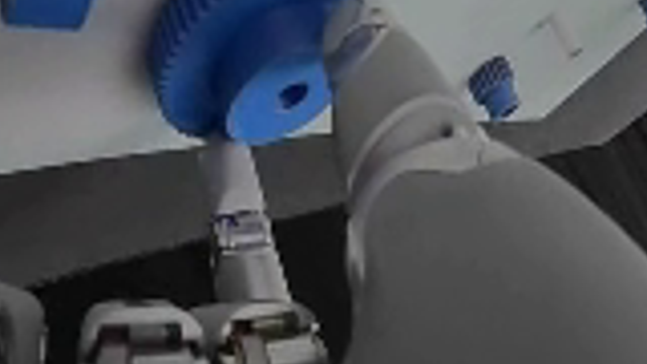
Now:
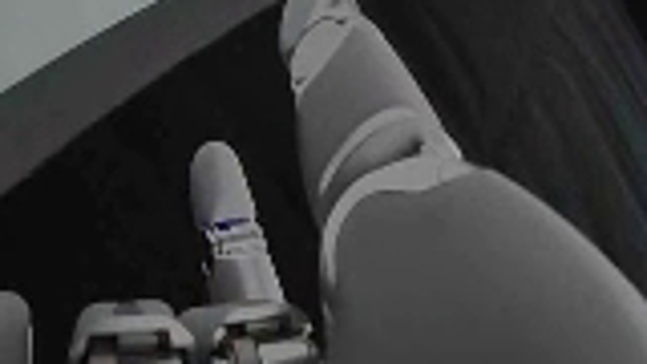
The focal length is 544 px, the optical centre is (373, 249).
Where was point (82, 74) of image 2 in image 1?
[123, 202]
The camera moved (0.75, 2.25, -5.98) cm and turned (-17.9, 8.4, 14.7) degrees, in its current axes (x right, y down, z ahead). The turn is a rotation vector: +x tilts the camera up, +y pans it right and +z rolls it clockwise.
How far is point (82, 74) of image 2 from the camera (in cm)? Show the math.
Same point in image 1: (123, 202)
Lens distortion: too large to triangulate
Depth by eye ≈ 21.9 cm
